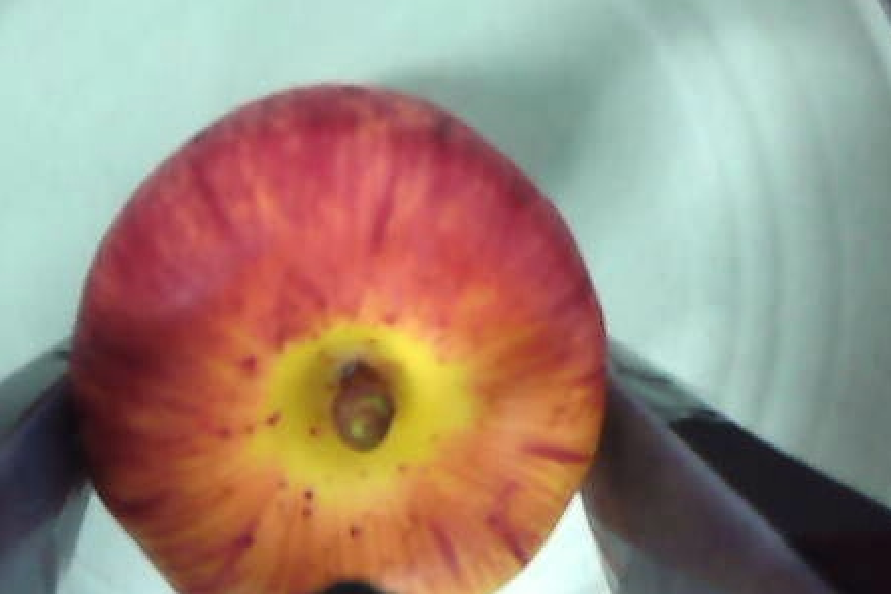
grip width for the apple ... 6.3 centimetres
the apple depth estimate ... 10.1 centimetres
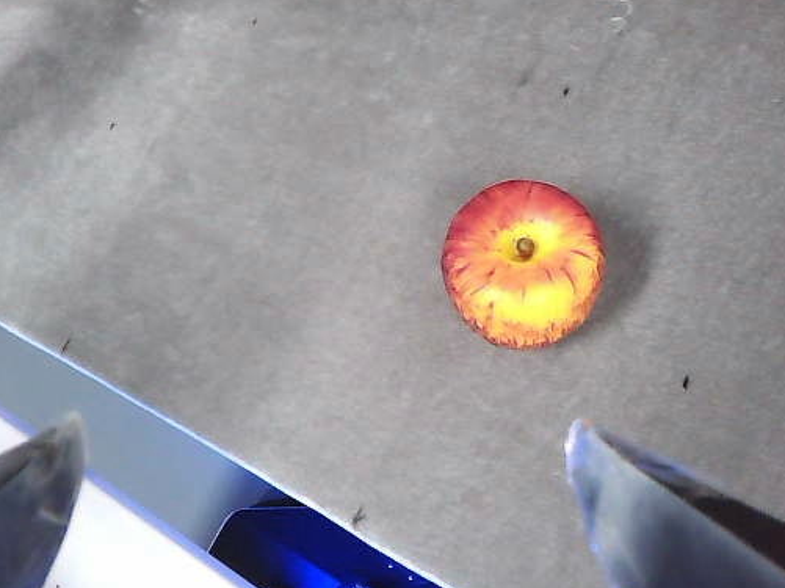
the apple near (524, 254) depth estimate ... 29.9 centimetres
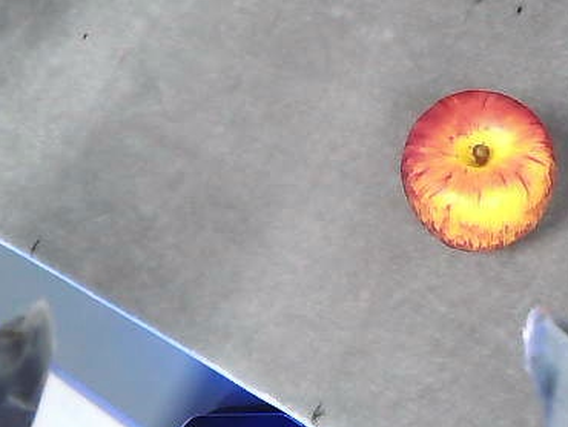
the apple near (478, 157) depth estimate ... 30.8 centimetres
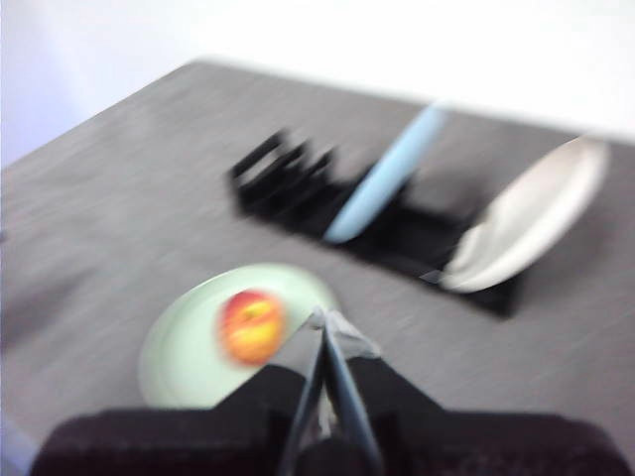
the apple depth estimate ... 44.1 centimetres
